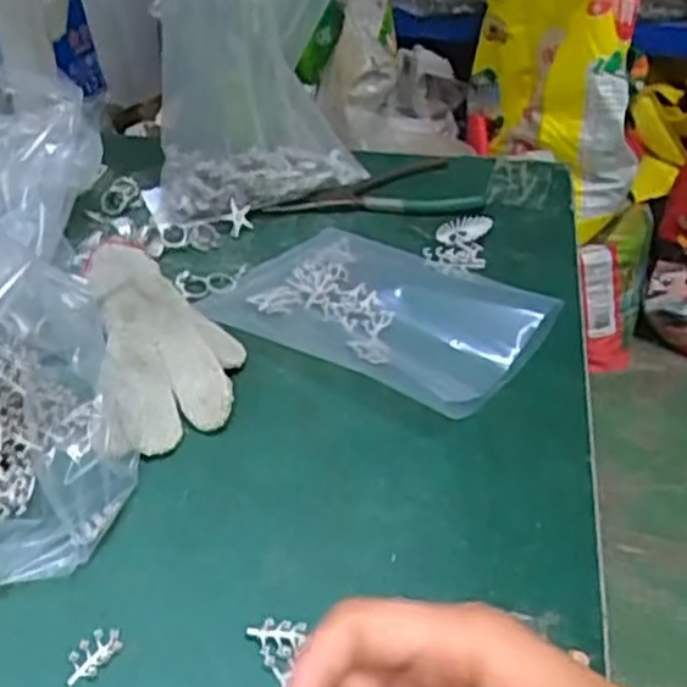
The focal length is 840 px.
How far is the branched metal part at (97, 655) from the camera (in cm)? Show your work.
Edge pixels: (118, 630), (66, 686)
Physical span ≈ 3.3 cm
Span in the image = √((118 - 66)² + (686 - 630)²) = 76 px
Depth = focal length × physical span / span in the image = 840 × 3.3 / 76 = 36.5 cm
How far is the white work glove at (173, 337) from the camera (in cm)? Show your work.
Edge pixels: (106, 241), (173, 450)
Physical span ≈ 13.9 cm
Span in the image = √((173 - 106)² + (450 - 241)²) = 219 px
Depth = focal length × physical span / span in the image = 840 × 13.9 / 219 = 53.3 cm
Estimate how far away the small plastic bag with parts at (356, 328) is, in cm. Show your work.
Edge pixels: (197, 303), (560, 310)
Physical span ≈ 24.0 cm
Span in the image = √((560 - 197)² + (310 - 303)²) = 363 px
Depth = focal length × physical span / span in the image = 840 × 24.0 / 363 = 55.5 cm
